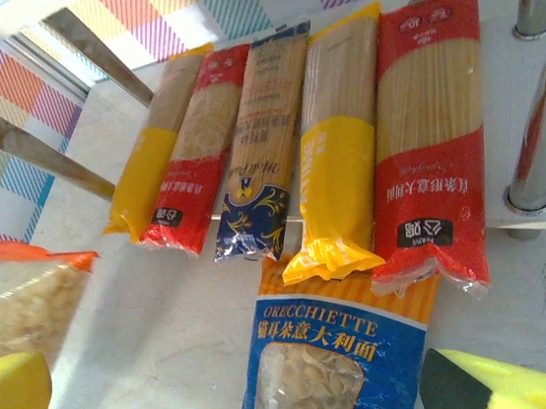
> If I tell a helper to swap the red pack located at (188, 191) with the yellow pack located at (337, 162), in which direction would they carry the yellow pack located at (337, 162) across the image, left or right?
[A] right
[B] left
B
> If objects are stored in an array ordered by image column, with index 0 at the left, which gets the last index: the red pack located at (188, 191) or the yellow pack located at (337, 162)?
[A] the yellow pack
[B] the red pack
A
